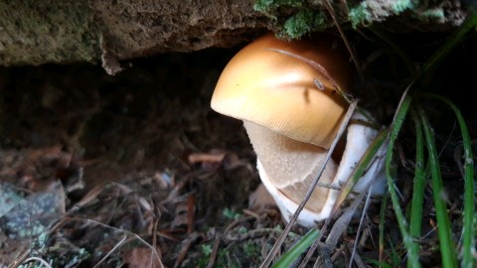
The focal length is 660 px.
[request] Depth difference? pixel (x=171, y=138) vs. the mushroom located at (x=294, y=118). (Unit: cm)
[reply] The difference in camera distance, pixel (x=171, y=138) minus the mushroom located at (x=294, y=118), is 13.4 cm.
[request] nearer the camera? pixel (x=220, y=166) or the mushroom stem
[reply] Comparing how far pixel (x=220, y=166) and the mushroom stem are from the camera, the nearer is the mushroom stem.
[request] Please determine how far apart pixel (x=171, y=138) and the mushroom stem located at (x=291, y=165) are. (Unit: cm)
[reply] As the crow flies, pixel (x=171, y=138) to the mushroom stem located at (x=291, y=165) is 11.7 cm.
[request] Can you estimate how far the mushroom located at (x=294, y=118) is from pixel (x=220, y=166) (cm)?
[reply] The direct distance between pixel (x=220, y=166) and the mushroom located at (x=294, y=118) works out to 14.0 cm.
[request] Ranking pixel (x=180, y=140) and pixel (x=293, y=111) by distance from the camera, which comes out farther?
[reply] Between pixel (x=180, y=140) and pixel (x=293, y=111), the one lying at greater depth is pixel (x=180, y=140).
